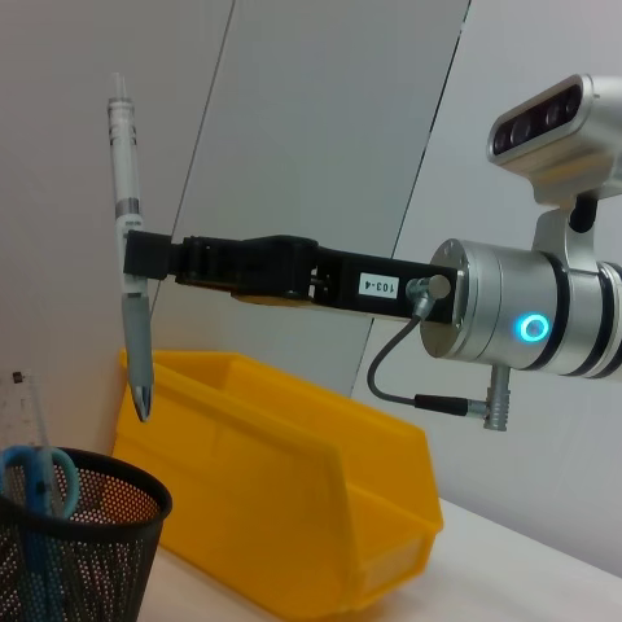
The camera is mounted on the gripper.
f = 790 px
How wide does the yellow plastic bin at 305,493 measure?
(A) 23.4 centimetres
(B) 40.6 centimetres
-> A
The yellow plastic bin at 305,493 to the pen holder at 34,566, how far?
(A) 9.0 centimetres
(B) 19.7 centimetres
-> B
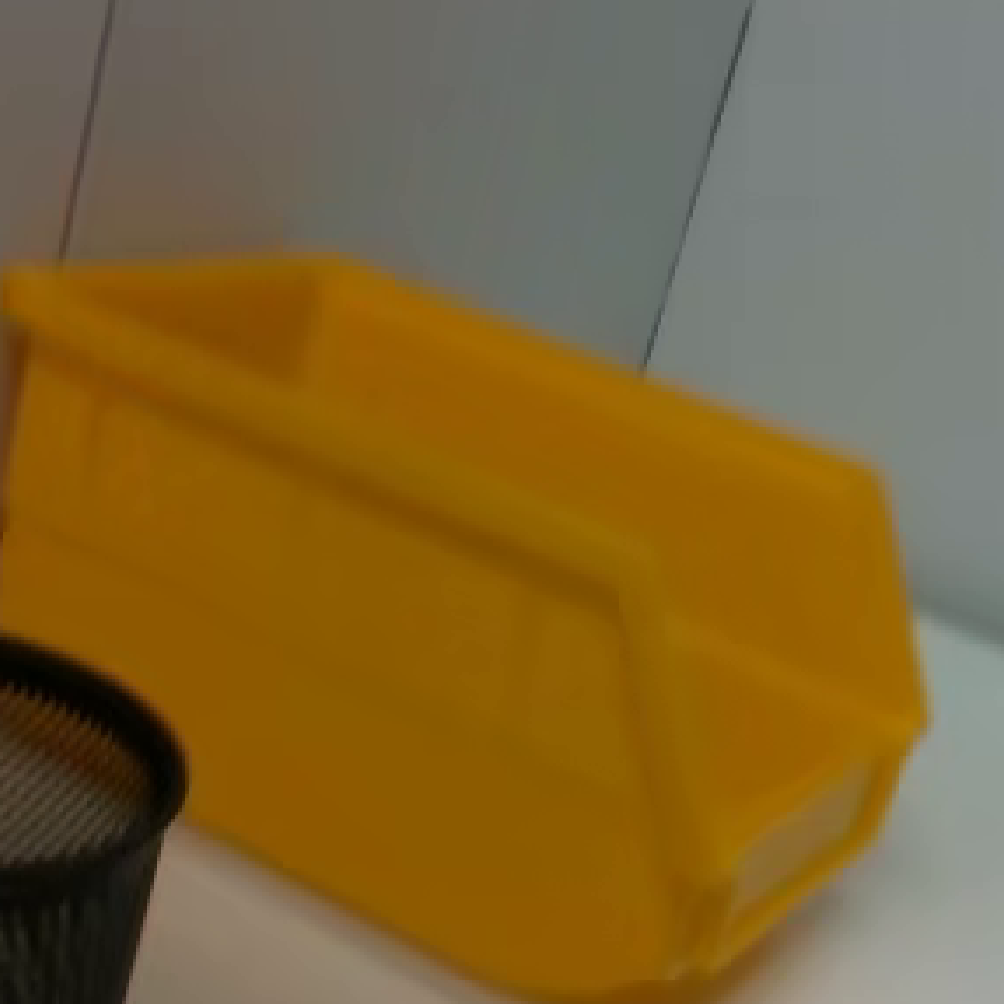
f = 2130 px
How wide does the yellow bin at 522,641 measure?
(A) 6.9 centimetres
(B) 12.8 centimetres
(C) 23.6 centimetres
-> C
